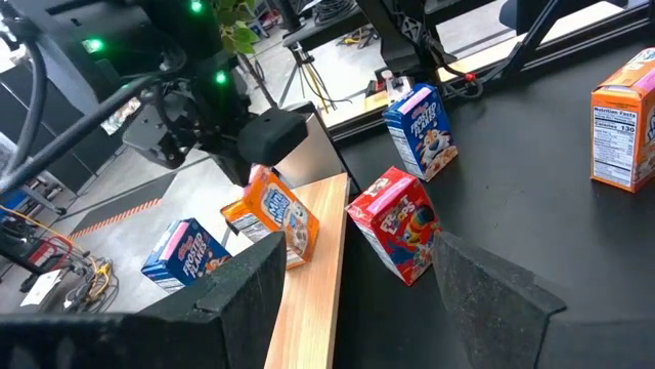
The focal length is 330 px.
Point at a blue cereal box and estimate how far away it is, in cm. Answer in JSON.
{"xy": [415, 117], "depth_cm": 44.8}
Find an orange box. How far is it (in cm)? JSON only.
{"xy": [624, 95], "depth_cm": 29.0}
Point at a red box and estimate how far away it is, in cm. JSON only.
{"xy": [392, 213], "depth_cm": 33.9}
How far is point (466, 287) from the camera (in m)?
0.08
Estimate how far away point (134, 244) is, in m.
2.82
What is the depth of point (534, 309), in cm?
6.1
